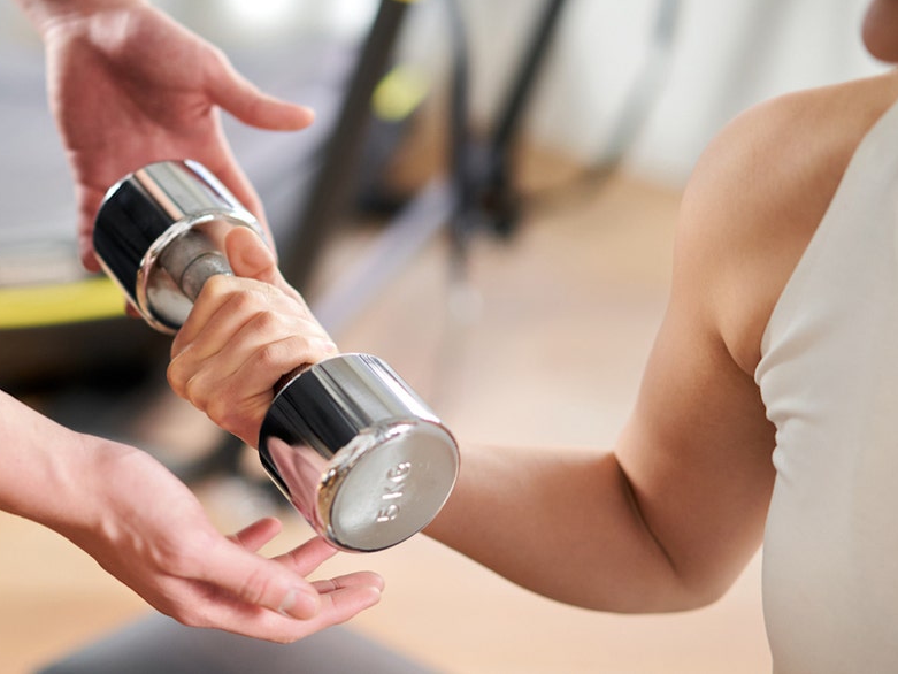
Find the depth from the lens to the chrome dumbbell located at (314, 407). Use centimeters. I'd say 78.5 centimeters.
